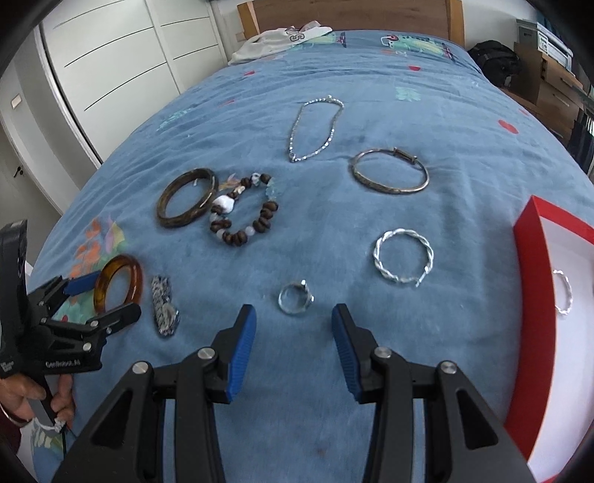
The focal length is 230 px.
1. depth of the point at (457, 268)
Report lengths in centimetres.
11.4cm
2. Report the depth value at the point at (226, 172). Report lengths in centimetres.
21.8cm
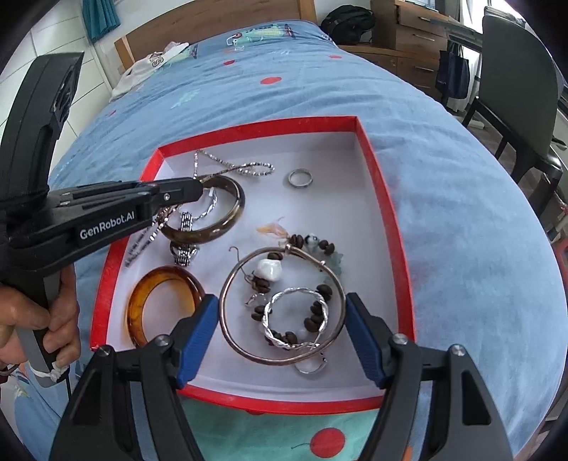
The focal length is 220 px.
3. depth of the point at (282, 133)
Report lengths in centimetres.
18.1cm
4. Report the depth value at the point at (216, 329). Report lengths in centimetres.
12.9cm
